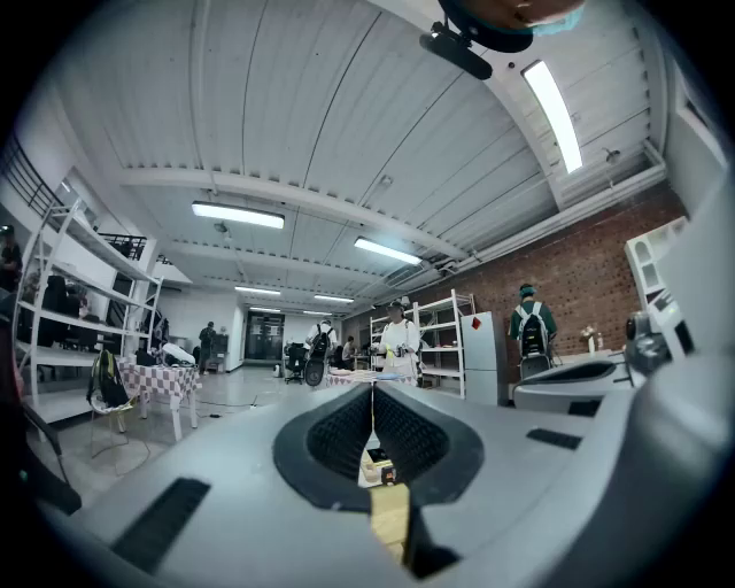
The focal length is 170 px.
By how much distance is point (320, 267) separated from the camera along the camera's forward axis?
3.77m

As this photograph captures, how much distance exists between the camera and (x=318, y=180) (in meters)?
1.76

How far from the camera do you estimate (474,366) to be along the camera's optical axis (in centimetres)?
226.0

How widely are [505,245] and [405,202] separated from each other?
165.7cm

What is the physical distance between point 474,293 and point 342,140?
10.330ft

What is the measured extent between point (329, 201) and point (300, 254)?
1682mm

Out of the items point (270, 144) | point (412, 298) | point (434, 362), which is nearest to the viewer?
point (270, 144)

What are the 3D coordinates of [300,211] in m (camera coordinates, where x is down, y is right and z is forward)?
(-1.162, -0.992, 2.225)

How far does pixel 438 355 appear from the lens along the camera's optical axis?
3.48 meters

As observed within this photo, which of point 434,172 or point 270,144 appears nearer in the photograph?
point 270,144

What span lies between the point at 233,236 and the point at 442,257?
4.05 meters

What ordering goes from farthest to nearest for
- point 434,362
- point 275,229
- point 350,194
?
point 434,362
point 275,229
point 350,194

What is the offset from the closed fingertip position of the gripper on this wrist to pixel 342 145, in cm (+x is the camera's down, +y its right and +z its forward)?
(-149.7, -27.3, 125.4)

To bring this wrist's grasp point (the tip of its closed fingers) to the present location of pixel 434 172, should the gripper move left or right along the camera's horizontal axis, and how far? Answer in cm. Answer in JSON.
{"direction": "right", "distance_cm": 72.3}

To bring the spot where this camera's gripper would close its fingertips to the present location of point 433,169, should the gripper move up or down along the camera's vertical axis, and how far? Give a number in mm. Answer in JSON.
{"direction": "up", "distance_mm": 1434}

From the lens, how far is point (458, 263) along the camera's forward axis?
9.908 feet

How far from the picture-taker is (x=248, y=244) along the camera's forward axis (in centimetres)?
282.6

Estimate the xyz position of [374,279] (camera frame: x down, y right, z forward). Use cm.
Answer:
(-35.2, 12.5, 439.6)

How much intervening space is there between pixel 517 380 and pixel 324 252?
408.0cm

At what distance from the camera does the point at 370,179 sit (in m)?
1.78

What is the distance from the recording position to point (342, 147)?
4.545 ft

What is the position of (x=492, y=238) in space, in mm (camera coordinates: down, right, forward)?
(-1021, 2256, 2727)

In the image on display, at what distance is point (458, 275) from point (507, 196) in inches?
71.44

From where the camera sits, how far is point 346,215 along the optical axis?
2095 millimetres

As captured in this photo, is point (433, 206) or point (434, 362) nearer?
point (433, 206)

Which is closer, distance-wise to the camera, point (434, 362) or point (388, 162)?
point (388, 162)

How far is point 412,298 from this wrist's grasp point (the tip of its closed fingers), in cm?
457.8
